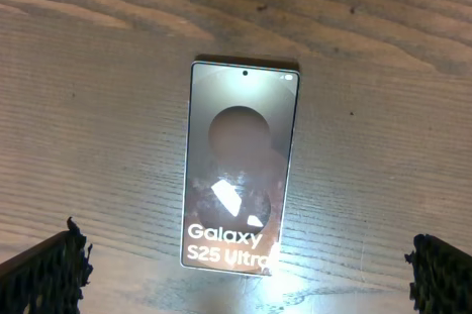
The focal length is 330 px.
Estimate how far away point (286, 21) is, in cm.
22.9
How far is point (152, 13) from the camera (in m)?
0.23
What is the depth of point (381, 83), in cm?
23.7
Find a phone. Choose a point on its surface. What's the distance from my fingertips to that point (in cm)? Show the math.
Where the fingertips would meet: at (253, 252), depth ~ 9.5 cm
Phone: at (245, 89), depth ~ 22.9 cm
Ahead = object depth - fingertip depth = 22.9 - 9.5 = 13.4 cm
Right of the fingertips ~ -0.8 cm
Down from the fingertips ~ -6.7 cm
Straight-line distance = sqrt(ahead**2 + right**2 + down**2) = sqrt(13.4**2 + (-0.8)**2 + (-6.7)**2) = 15.0 cm
